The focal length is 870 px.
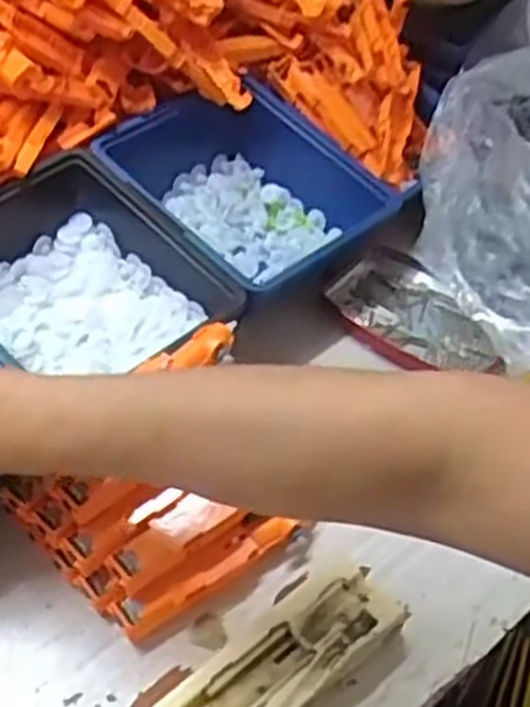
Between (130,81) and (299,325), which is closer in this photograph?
(299,325)

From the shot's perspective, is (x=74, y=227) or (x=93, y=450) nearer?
(x=93, y=450)

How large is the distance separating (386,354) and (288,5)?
266mm

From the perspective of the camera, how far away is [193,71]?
61.2 cm

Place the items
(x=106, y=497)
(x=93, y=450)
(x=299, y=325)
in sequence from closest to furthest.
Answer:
(x=93, y=450)
(x=106, y=497)
(x=299, y=325)

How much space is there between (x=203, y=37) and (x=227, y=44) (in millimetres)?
29

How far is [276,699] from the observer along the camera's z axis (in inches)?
15.73

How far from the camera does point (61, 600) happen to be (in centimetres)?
44.2

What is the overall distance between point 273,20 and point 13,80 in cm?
20.0

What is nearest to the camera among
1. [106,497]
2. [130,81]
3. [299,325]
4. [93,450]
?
[93,450]

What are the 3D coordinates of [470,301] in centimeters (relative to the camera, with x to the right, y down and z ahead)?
(13.1, -3.2, 58.0)

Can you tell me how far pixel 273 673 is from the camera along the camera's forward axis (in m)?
0.413

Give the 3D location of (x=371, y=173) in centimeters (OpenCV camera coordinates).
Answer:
(7.2, -12.3, 62.4)

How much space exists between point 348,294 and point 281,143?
0.407 ft

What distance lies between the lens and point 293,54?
65.3cm

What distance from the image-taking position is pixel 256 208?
2.156 feet

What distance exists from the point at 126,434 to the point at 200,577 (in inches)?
4.44

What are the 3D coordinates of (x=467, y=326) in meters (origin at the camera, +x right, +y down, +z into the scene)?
(0.133, -0.017, 0.594)

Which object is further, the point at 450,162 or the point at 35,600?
the point at 450,162

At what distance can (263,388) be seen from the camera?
350mm

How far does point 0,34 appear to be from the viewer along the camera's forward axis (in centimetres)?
56.4

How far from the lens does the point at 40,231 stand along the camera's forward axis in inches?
22.71

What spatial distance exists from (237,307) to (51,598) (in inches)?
7.92
